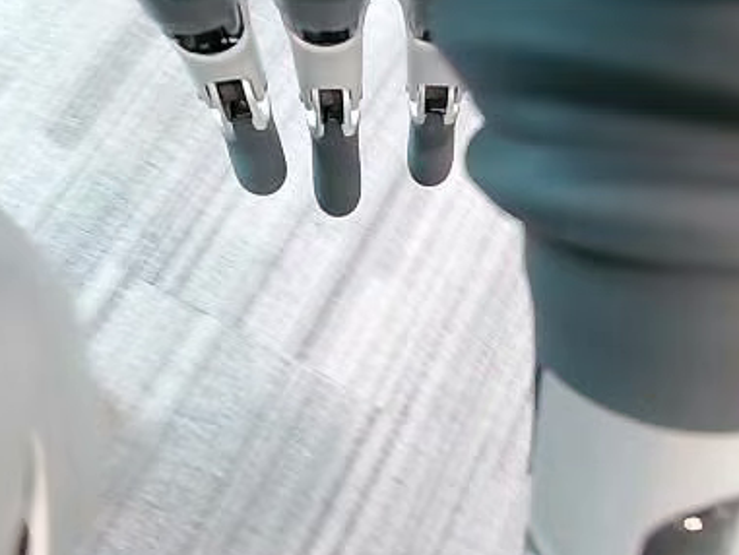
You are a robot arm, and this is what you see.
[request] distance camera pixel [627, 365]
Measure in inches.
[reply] Approximately 2.0 in
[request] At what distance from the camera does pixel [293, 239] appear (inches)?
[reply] Approximately 22.9 in
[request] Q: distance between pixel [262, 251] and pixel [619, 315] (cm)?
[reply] Approximately 53.3 cm
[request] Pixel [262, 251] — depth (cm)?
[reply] Approximately 56.6 cm
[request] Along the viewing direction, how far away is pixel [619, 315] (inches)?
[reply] Approximately 1.9 in
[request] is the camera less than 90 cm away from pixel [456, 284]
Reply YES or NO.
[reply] YES
